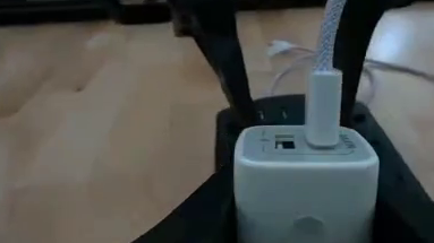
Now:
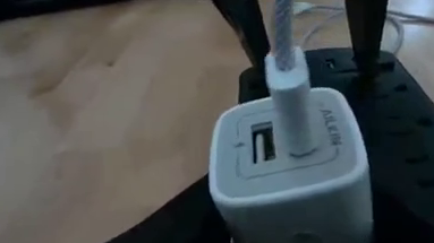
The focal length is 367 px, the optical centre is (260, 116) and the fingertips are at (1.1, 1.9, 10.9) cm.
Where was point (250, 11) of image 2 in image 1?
[232, 56]
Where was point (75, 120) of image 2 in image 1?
[37, 150]
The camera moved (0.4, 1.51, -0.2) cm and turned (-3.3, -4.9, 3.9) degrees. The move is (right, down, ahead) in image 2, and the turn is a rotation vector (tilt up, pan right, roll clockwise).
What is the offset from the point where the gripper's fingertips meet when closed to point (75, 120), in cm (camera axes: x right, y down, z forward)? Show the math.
Match in image 1: (37, 150)
Lens distortion: small
With the camera's turn undone = (37, 150) rotated by (3.3, 4.9, -3.9) degrees = (81, 141)
Shift in y = 141 − 120 = 21 px
Pixels from centre = 141 − 116 = 25 px
Depth = (focal length × move down − pixels from centre × move ahead) ÷ shift = (367 × 1.51 − 25 × (-0.2)) ÷ 21 = (554.17 − (-5)) ÷ 21 = 559.17 ÷ 21 = 26.6 cm
Right of the camera ≈ -13.6 cm
Down from the camera ≈ 0.3 cm
Offset = (right, down, depth) − fingertips = (-13.6, 0.3, 26.6) − (1.1, 1.9, 10.9) = (-14.7, -1.6, 15.7) cm
Would closing now pinch that exact spot? no
